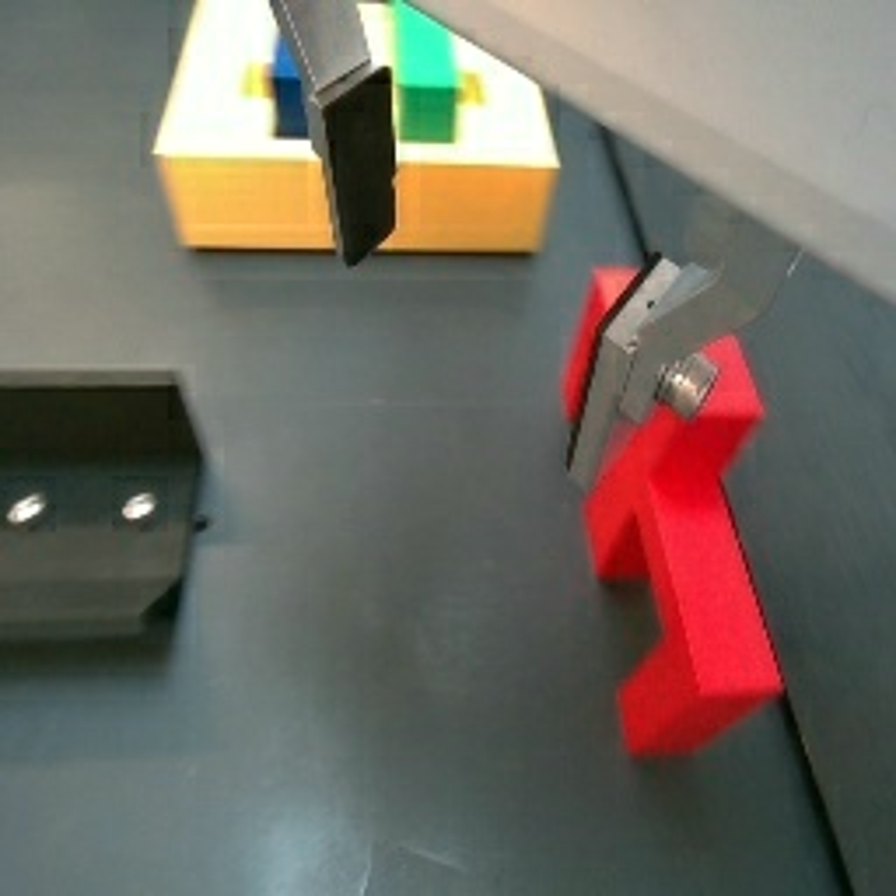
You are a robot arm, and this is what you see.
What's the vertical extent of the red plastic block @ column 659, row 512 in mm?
Approximately 100 mm.
